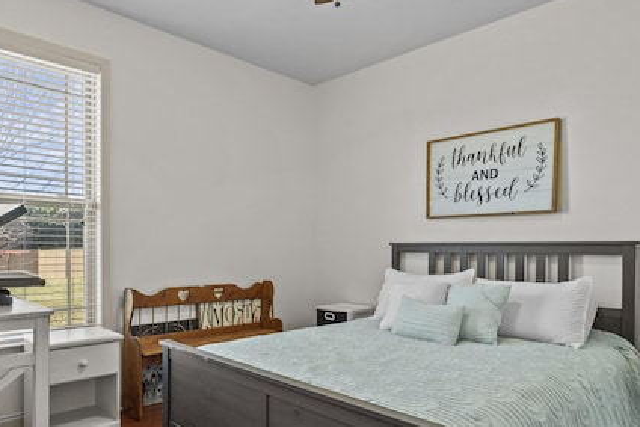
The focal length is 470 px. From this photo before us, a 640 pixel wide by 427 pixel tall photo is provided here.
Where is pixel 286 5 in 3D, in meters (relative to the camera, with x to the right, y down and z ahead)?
(-0.24, -1.41, 3.31)

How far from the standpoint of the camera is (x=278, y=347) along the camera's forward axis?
2.47 meters

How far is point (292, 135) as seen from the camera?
15.4ft

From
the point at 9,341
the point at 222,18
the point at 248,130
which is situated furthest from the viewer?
the point at 248,130

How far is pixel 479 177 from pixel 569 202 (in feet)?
2.07

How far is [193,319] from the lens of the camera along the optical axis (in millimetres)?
3698

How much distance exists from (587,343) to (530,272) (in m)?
0.73

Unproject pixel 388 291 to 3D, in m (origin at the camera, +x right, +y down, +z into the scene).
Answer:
(0.49, 0.57, 3.43)

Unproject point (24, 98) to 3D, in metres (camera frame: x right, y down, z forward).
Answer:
(-1.89, -0.73, 2.92)

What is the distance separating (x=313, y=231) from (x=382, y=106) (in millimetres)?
1384

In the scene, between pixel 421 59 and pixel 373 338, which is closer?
pixel 373 338

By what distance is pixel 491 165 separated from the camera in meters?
3.58

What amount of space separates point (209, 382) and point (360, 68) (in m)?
3.29

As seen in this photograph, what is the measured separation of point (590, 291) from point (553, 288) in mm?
189

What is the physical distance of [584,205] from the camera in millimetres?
3180

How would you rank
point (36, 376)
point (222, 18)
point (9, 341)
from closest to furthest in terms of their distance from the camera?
1. point (36, 376)
2. point (9, 341)
3. point (222, 18)

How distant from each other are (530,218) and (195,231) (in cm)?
250

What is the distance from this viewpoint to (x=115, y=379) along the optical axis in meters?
2.80

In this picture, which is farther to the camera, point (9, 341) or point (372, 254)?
point (372, 254)

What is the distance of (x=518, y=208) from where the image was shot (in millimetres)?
3434

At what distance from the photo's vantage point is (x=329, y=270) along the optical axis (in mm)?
4650

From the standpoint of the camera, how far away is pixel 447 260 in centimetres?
375

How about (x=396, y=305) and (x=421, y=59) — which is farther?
(x=421, y=59)
